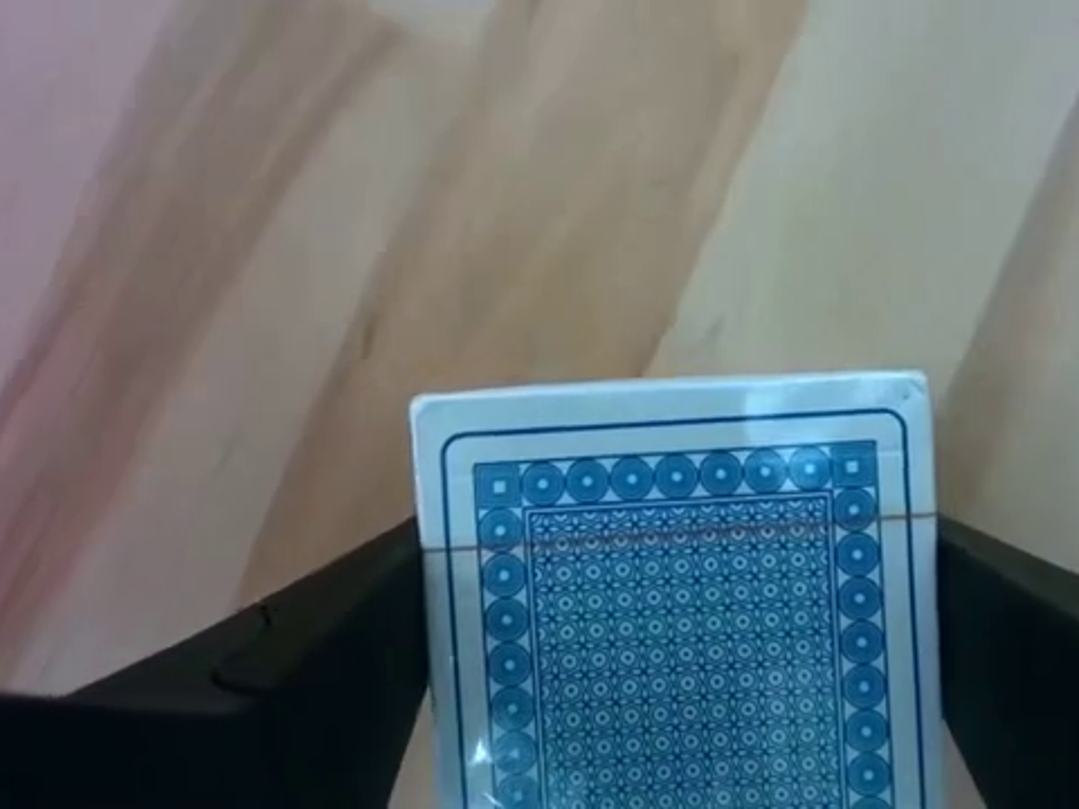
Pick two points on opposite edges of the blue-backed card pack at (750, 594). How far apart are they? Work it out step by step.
True span ≈ 6.4 cm
Endpoints: (425, 606), (935, 588)
Span in pixels = √((935 - 425)² + (606 - 588)²) = 510 px
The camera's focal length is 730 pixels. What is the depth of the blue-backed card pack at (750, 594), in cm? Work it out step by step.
Depth = focal length · true span / span in pixels = 730 · 6.4 / 510 = 9.2 cm
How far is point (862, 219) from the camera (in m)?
0.11
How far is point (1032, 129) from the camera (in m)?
0.11
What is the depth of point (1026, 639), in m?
0.07
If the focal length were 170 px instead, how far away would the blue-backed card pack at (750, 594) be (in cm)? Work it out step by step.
Depth = focal length · true span / span in pixels = 170 · 6.4 / 510 = 2.1 cm
